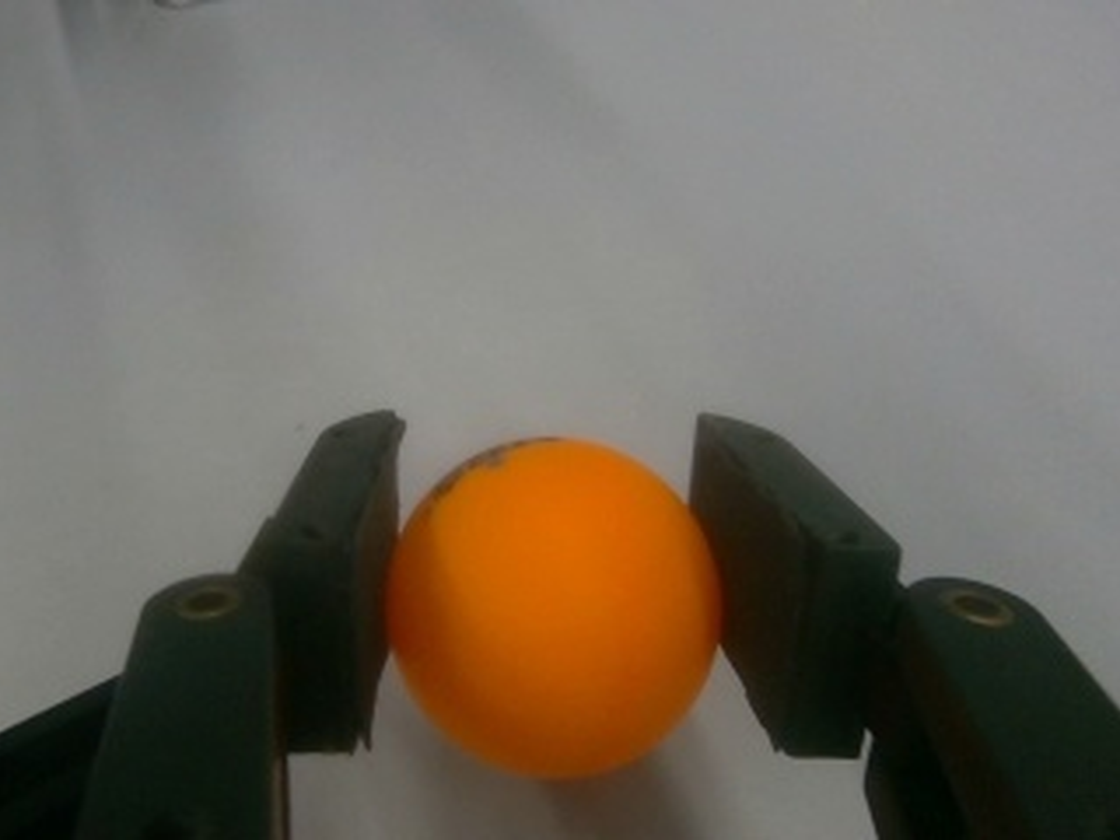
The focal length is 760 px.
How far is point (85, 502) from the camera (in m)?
0.142
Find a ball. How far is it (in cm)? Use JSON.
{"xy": [558, 596], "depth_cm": 6.6}
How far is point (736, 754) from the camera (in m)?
0.121
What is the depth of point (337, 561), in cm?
6.9
